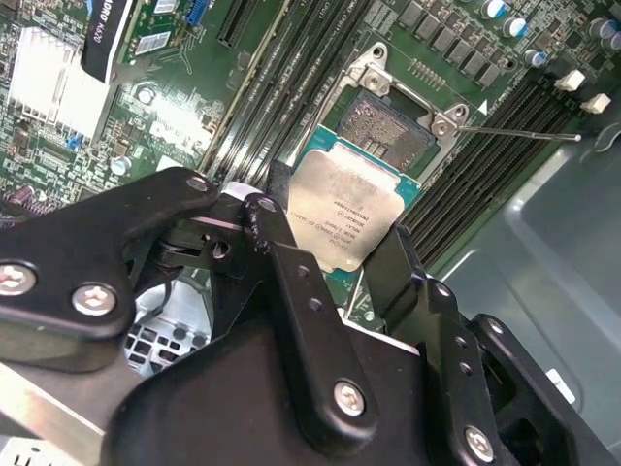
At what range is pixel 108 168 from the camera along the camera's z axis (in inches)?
9.02

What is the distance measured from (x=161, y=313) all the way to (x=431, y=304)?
25.3 cm

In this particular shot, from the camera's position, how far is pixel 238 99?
20.7cm

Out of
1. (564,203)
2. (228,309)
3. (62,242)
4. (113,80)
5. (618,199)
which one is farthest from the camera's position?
(564,203)

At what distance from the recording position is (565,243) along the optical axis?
0.637ft

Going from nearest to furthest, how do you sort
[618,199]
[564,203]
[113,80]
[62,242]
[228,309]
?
[62,242], [228,309], [113,80], [618,199], [564,203]

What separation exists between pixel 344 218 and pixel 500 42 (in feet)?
0.440

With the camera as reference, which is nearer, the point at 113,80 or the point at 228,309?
the point at 228,309

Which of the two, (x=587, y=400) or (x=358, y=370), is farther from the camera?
(x=587, y=400)

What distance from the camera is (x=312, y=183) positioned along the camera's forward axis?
5.42 inches

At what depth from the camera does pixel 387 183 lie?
0.139 metres

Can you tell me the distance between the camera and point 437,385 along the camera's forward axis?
7.9cm

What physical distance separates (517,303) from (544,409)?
12.4 cm

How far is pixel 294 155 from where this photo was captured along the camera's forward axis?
22.4 cm

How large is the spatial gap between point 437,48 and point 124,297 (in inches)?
7.57

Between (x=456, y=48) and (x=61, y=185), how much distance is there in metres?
0.240

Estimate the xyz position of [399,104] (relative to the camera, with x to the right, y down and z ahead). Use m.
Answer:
(0.049, -0.069, 0.209)

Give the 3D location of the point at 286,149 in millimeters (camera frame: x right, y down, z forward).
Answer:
(-13, -47, 222)

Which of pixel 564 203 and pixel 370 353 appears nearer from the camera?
pixel 370 353

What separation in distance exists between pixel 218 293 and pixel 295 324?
41 millimetres

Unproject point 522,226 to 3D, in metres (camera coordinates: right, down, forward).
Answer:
(0.126, -0.003, 0.224)

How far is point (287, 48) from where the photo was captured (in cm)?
19.4

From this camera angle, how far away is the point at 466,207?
238 mm
